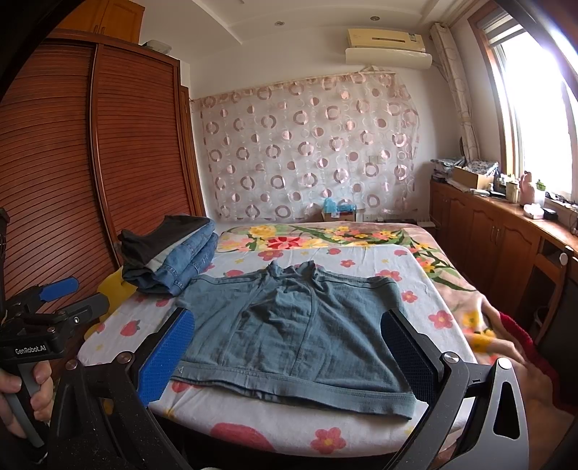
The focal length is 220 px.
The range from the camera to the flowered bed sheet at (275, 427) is 0.6 ft.
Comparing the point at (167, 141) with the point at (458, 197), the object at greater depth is the point at (458, 197).
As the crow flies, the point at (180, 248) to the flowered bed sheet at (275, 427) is 1.4 ft.
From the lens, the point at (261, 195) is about 7.4 ft away.
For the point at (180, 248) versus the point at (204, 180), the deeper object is the point at (204, 180).
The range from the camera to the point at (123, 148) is 2.6 ft.
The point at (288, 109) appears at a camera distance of 6.1 ft.
